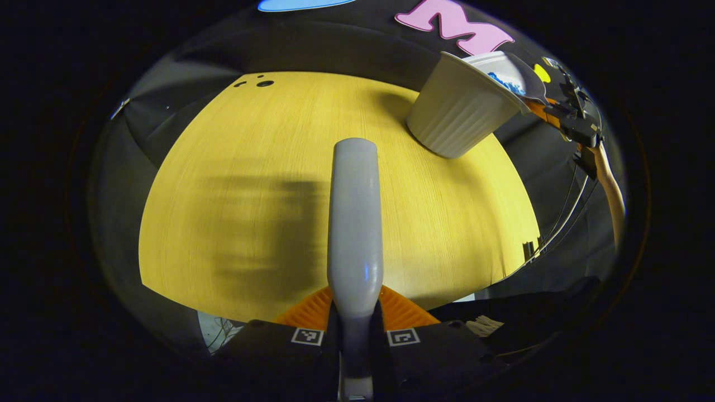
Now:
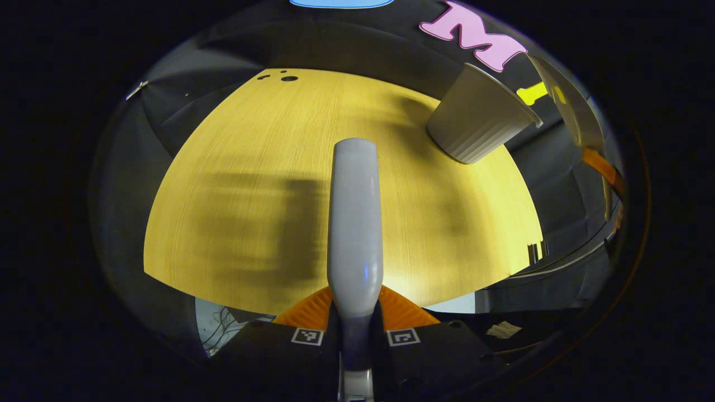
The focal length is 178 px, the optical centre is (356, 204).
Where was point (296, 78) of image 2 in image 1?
[272, 82]
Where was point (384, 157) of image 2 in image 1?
hidden
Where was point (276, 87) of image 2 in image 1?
[252, 92]
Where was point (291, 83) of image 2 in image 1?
[268, 87]
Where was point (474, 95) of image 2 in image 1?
[455, 84]
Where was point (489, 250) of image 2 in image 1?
[480, 249]
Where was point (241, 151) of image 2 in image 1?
[217, 162]
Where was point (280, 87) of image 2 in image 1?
[257, 93]
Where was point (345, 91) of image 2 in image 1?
[322, 91]
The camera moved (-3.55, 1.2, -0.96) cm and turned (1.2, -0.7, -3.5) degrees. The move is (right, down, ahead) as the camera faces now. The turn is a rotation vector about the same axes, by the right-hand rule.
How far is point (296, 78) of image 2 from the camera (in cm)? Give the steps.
In image 1: (272, 82)
Lens distortion: too large to triangulate
Depth ≈ 39.1 cm
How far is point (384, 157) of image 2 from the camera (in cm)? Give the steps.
In image 1: hidden, so can't triangulate
Depth ≈ 31.6 cm
